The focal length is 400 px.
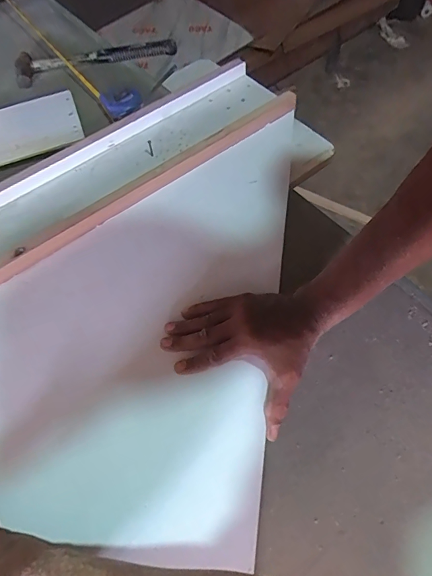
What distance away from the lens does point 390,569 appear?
0.369 m

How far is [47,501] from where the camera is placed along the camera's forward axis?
39.1 cm

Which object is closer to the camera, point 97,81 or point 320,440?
point 320,440

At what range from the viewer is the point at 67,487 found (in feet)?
1.304

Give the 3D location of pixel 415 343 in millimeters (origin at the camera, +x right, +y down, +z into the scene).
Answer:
(236, 65, 477)

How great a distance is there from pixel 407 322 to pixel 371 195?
1.395m

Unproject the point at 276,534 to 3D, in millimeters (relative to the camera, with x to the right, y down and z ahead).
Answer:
(57, 234, 381)

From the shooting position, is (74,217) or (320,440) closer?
(320,440)

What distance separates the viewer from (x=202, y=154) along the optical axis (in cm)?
61.4

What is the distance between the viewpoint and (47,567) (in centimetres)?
32.7

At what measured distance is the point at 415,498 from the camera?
15.67 inches

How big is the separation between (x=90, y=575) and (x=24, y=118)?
67.5cm

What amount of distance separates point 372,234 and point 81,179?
46.2cm

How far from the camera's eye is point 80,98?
2.406ft

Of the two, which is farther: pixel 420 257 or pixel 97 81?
pixel 97 81

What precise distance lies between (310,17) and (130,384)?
2.371 metres

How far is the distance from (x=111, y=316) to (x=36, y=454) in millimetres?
167

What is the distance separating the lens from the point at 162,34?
2083mm

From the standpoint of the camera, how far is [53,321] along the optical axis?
48.5 cm

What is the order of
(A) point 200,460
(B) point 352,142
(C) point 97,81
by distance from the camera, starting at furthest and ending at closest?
1. (B) point 352,142
2. (C) point 97,81
3. (A) point 200,460

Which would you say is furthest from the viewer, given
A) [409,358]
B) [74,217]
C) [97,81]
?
[97,81]

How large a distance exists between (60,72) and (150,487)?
30.52 inches

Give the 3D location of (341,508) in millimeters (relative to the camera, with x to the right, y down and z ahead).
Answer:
(123, 217, 395)
